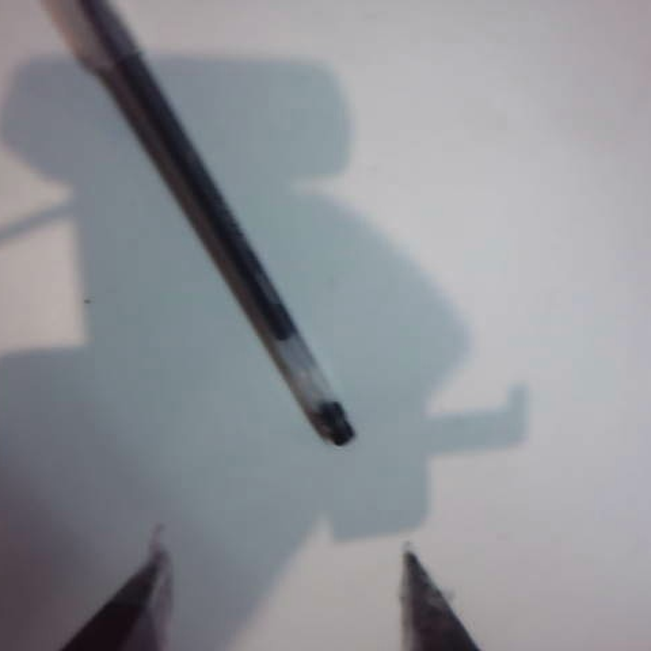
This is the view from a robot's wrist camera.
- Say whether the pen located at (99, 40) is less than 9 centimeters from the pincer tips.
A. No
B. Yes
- A
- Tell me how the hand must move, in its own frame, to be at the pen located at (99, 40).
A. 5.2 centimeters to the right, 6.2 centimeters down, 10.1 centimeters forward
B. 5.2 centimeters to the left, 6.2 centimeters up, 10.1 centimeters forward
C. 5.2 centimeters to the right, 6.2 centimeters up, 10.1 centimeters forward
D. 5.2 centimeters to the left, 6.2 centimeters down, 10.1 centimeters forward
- B
